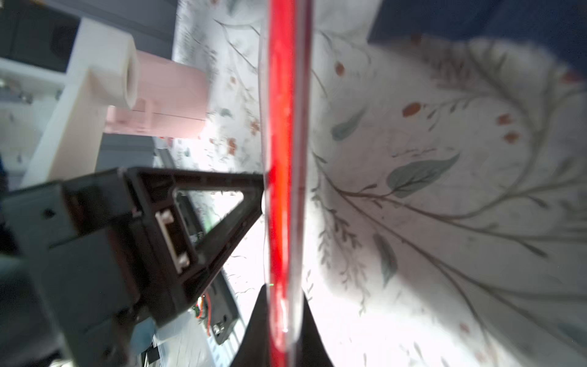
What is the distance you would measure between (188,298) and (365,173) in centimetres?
10.5

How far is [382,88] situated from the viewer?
106mm

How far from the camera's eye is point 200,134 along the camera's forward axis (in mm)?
279

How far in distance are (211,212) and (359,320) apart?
0.205 meters

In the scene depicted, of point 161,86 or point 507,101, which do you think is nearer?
point 507,101

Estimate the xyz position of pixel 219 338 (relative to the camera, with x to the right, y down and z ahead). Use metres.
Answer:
(-0.078, 0.174, 0.243)

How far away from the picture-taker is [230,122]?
0.220 metres

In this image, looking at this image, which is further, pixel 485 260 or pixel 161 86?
pixel 161 86

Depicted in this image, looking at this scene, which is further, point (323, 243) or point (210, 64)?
point (210, 64)

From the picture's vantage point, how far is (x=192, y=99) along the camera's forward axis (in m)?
0.249

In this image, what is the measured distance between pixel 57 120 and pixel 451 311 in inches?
7.63

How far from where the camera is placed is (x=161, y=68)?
0.225 meters

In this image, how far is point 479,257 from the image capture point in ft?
0.270

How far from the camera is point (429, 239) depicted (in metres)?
0.094

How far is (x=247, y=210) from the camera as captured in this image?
0.453ft

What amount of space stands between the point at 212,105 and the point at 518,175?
259mm

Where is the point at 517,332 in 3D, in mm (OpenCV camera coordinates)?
(86, 52, 76)

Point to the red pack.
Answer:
(283, 127)
